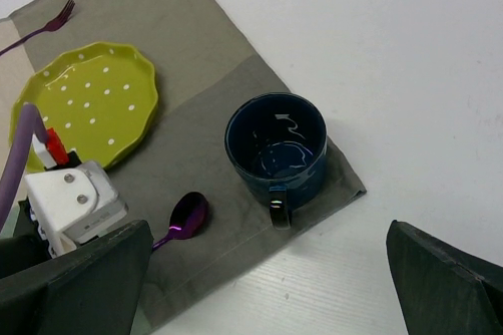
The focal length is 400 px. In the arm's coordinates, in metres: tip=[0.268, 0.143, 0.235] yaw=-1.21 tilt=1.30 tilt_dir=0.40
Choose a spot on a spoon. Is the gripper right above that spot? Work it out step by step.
Spoon: at (187, 217)
Where the gripper would land: (310, 305)
Error right in the image ≈ -0.116 m
Error up in the image ≈ 0.084 m
Image right, in the arm's axes = (cos(yaw), sin(yaw)) = (cos(-1.21), sin(-1.21)) = (0.353, -0.936)
Image up, in the arm's axes = (-sin(yaw), cos(yaw)) = (0.936, 0.353)
Move = error right * image right + error up * image up = -0.116 * (0.353, -0.936) + 0.084 * (0.936, 0.353) = (0.038, 0.138) m
Goal = tip + move = (0.268, 0.143) + (0.038, 0.138) = (0.306, 0.281) m
Distance to move = sqrt(0.038^2 + 0.138^2) = 0.143 m
Lined up (within 0.02 m)? 0.143 >= 0.02, so no
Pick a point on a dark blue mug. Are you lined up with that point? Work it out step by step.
Dark blue mug: at (275, 134)
Where the gripper would land: (310, 305)
Error right in the image ≈ -0.027 m
Error up in the image ≈ 0.167 m
Image right, in the arm's axes = (cos(yaw), sin(yaw)) = (cos(-1.21), sin(-1.21)) = (0.353, -0.936)
Image up, in the arm's axes = (-sin(yaw), cos(yaw)) = (0.936, 0.353)
Move = error right * image right + error up * image up = -0.027 * (0.353, -0.936) + 0.167 * (0.936, 0.353) = (0.147, 0.084) m
Goal = tip + move = (0.268, 0.143) + (0.147, 0.084) = (0.415, 0.227) m
Distance to move = sqrt(0.147^2 + 0.084^2) = 0.169 m
Lined up (within 0.02 m)? 0.169 >= 0.02, so no
